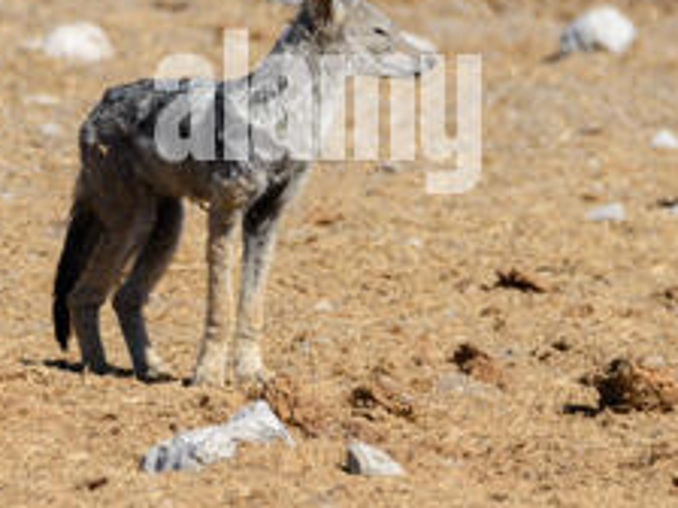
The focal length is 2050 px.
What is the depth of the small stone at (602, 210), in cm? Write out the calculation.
Edge pixels: (585, 212), (625, 212)
Real size ≈ 21.2 cm
Apparent size = 625 - 585 = 40 px
Distance from the camera = focal length × real size / apparent size = 2050 × 21.2 / 40 = 1086.5 cm
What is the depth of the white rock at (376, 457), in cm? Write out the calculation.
Edge pixels: (343, 461), (404, 471)
Real size ≈ 20.3 cm
Apparent size = √((404 - 343)² + (471 - 461)²) = 62 px
Distance from the camera = focal length × real size / apparent size = 2050 × 20.3 / 62 = 671.2 cm
